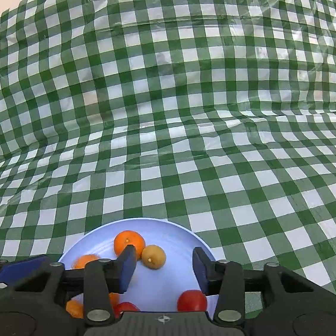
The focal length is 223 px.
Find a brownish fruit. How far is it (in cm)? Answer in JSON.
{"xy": [154, 257], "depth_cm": 23.4}
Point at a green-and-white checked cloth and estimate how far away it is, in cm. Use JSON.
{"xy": [196, 134], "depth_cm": 42.3}
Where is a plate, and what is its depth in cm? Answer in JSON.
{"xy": [181, 234], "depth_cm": 25.4}
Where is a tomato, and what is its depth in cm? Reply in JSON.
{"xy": [192, 300], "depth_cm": 19.1}
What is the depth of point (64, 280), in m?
0.082
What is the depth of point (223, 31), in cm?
38.9
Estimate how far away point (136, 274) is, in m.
0.243
